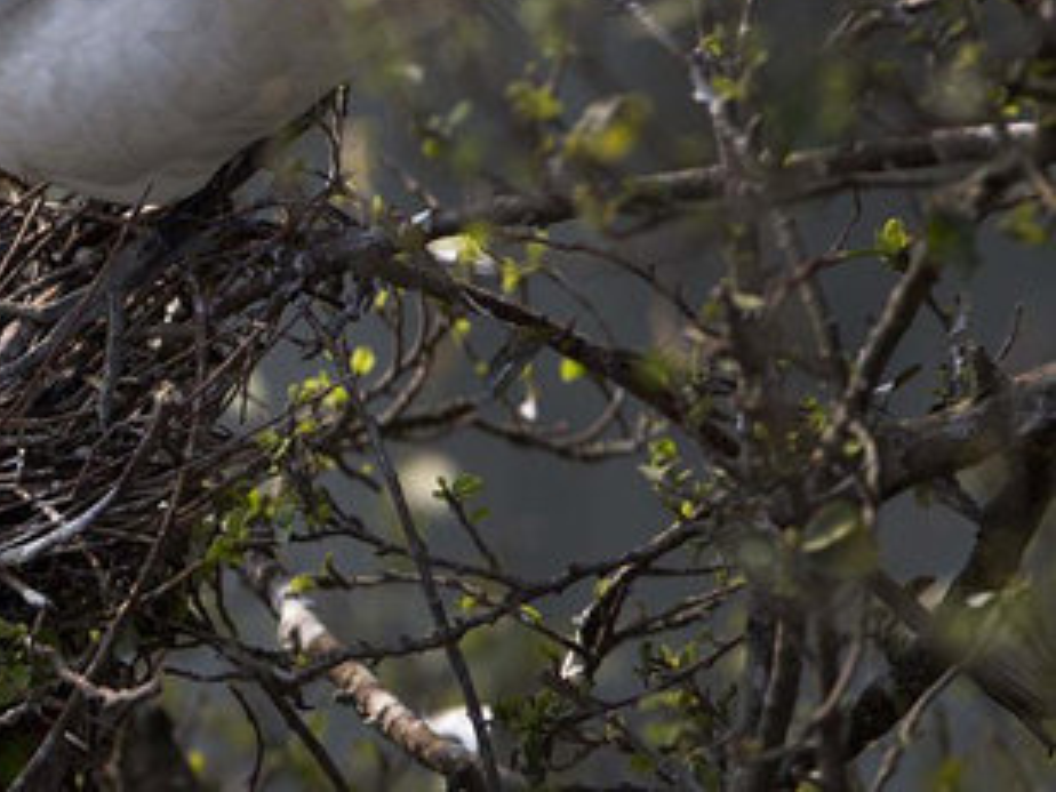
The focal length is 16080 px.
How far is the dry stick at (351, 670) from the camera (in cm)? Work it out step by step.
Endpoints: (247, 568), (490, 791)
Real size ≈ 10.1 cm
Size in the image = √((490 - 247)² + (791 - 568)²) = 330 px
Depth = focal length × real size / size in the image = 16080 × 10.1 / 330 = 492.1 cm
